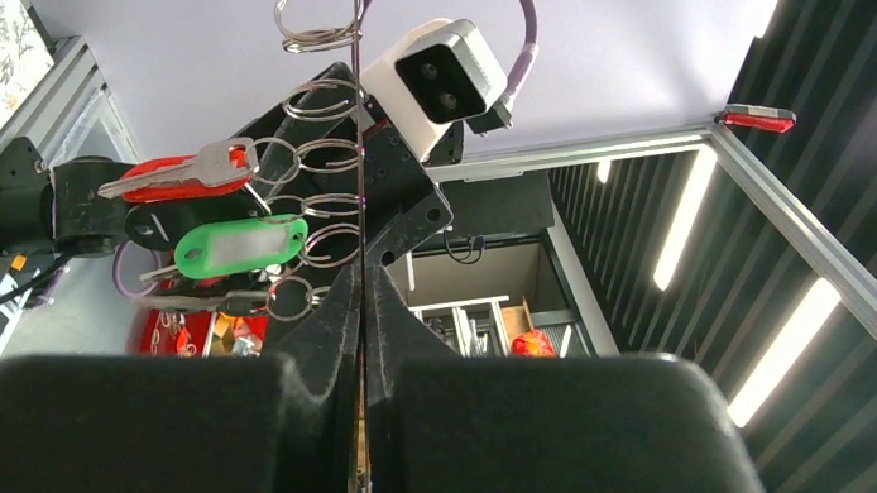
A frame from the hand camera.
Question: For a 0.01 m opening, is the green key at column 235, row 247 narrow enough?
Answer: nope

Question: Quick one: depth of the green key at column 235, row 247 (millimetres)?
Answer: about 214 mm

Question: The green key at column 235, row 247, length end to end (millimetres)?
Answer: about 54 mm

